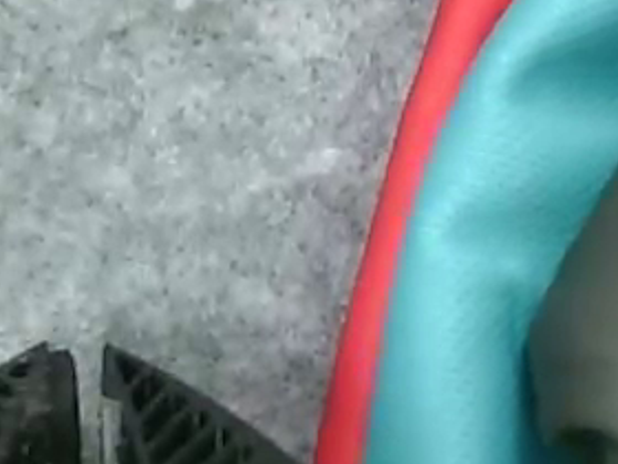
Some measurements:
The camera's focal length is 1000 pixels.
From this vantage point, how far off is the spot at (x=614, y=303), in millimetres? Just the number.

112

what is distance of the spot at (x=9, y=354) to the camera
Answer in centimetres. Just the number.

12.9

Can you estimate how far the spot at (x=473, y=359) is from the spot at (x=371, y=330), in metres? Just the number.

0.016

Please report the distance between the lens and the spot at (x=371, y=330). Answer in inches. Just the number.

5.1

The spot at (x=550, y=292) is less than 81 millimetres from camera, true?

no

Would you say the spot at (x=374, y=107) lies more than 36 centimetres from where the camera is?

no

